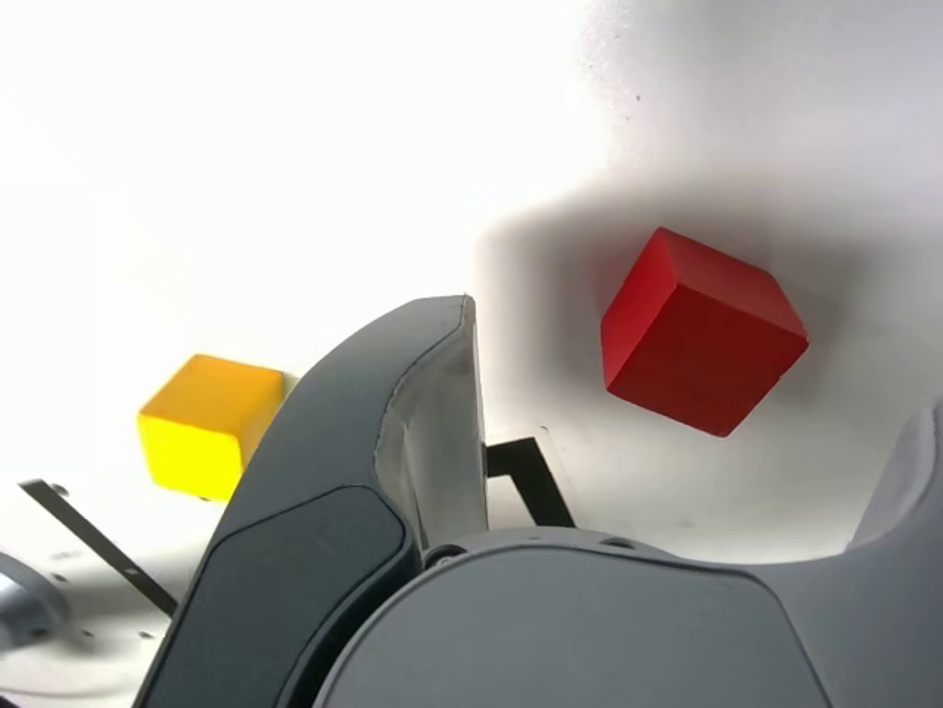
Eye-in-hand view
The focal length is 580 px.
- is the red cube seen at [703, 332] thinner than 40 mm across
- no
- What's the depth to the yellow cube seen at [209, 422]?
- approx. 210 mm
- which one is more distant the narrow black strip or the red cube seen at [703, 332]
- the narrow black strip
